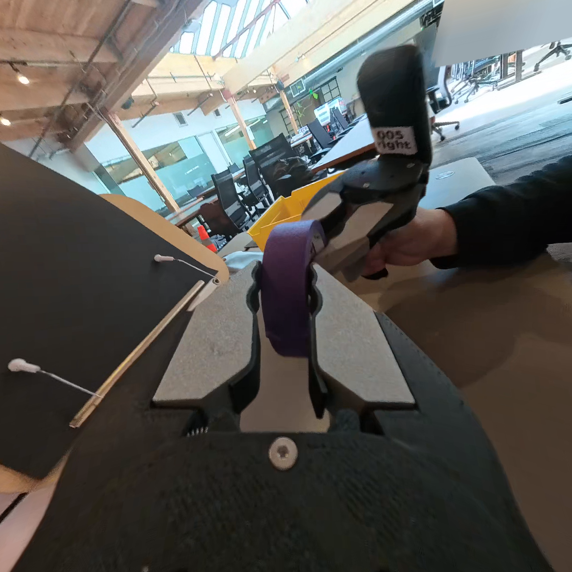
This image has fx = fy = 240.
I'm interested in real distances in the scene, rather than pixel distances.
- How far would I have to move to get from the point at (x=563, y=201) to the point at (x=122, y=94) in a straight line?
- roughly 640.1 cm
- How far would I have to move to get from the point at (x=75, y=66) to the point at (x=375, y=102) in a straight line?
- roughly 640.5 cm
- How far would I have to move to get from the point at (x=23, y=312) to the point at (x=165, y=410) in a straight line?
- roughly 28.3 cm
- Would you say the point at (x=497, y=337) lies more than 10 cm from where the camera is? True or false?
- True
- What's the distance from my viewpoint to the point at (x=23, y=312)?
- I'd say 23.4 cm.
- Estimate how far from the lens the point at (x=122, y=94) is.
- Roughly 446.7 cm from the viewpoint.
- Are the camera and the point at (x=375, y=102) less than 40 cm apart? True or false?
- True
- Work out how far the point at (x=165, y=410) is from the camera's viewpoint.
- 6.1 cm from the camera.
